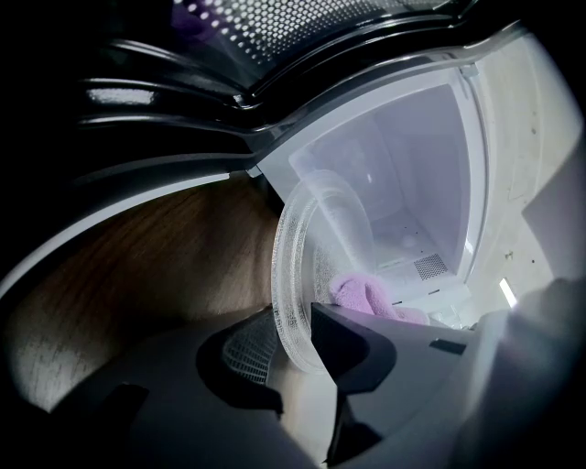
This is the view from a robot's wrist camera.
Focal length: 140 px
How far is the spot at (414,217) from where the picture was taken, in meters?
roughly 0.299 m

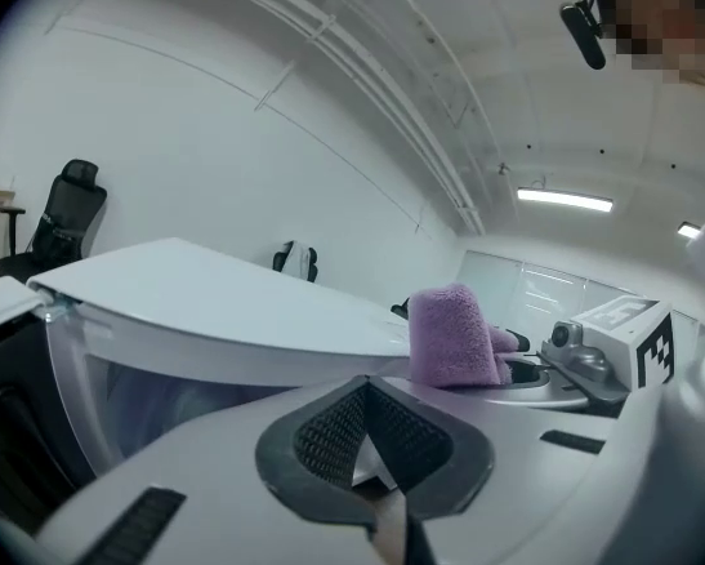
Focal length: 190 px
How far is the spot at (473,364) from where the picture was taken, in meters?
roughly 0.093 m

